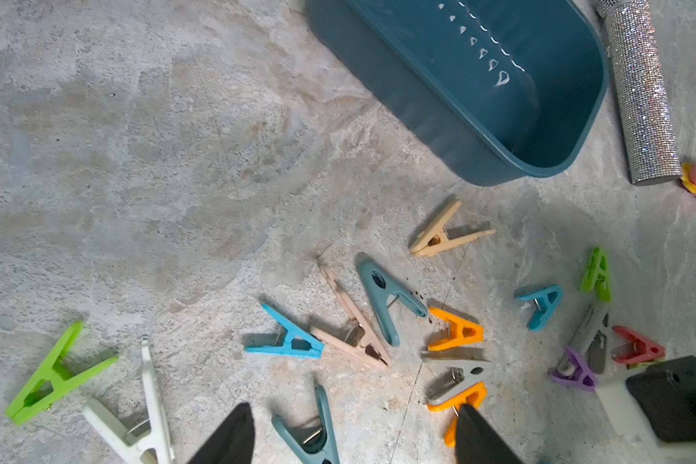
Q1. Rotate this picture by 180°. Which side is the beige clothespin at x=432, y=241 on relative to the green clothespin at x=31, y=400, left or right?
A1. left

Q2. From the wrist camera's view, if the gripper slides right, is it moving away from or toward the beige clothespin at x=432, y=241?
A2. toward

